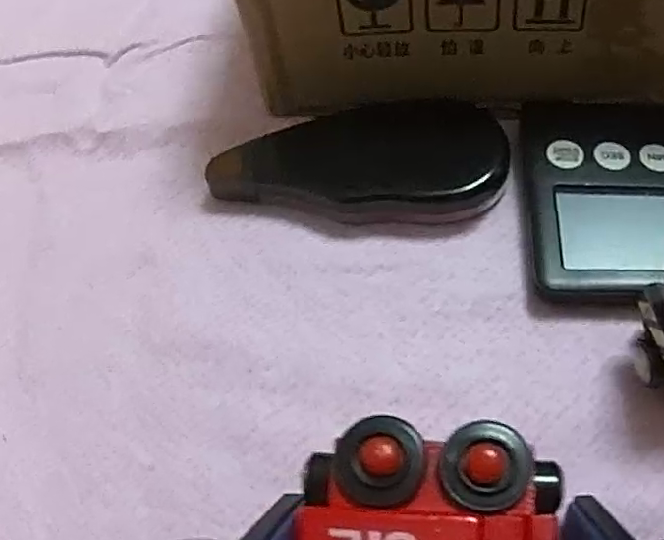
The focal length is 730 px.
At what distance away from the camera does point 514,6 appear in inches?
7.33

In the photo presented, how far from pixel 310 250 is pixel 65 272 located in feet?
0.245

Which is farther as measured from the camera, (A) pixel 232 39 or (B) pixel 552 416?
(A) pixel 232 39

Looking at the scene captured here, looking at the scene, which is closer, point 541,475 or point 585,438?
point 541,475

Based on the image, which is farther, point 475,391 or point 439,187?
point 439,187

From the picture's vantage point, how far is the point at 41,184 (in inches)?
9.10

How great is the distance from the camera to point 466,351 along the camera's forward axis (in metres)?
0.179

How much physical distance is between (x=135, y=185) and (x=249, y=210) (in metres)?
0.041

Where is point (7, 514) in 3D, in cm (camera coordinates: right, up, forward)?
(-8.7, -6.1, 17.0)

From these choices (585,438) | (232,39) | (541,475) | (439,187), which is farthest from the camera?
(232,39)

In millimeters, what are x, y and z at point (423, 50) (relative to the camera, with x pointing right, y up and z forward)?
(25, 63, 203)

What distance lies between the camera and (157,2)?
279 mm

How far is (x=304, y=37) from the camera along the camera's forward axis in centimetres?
20.2

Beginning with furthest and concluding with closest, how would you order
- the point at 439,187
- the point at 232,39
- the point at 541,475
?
the point at 232,39
the point at 439,187
the point at 541,475

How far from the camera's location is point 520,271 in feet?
0.622

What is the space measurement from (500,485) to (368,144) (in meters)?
0.112

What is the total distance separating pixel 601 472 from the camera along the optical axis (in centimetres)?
15.7

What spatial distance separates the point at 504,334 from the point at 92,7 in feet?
0.724

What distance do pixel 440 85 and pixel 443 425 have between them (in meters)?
0.103

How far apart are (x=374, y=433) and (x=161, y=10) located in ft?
0.688

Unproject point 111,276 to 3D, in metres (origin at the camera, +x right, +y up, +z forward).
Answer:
(-0.064, -0.001, 0.206)

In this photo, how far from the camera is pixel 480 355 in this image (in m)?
0.178

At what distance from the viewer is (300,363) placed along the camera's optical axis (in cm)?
18.3
